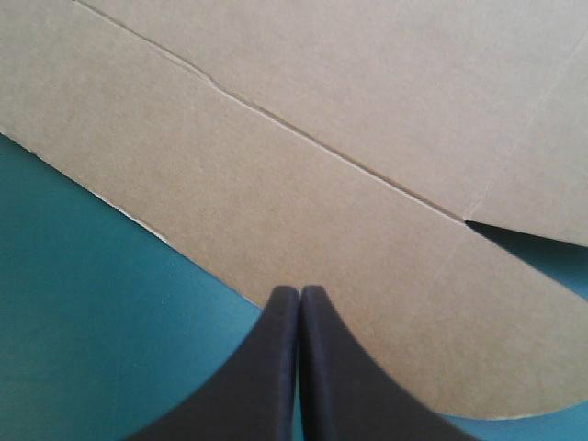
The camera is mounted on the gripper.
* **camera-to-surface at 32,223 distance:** 273 mm.
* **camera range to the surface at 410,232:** 248 mm.
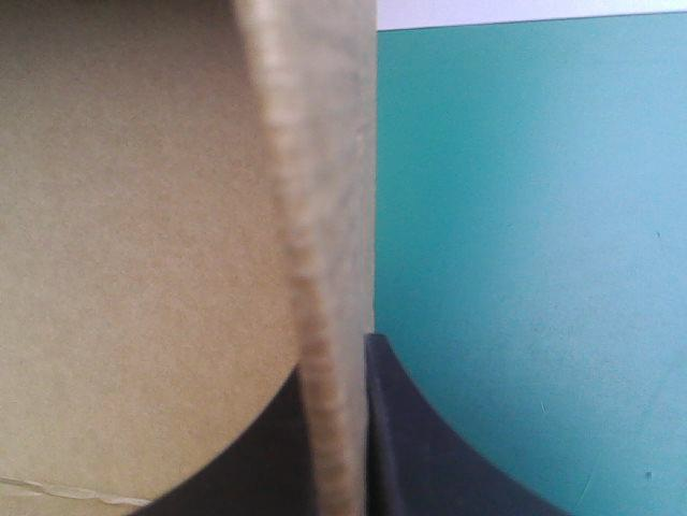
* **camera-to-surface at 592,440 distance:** 375 mm.
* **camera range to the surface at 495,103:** 524 mm.
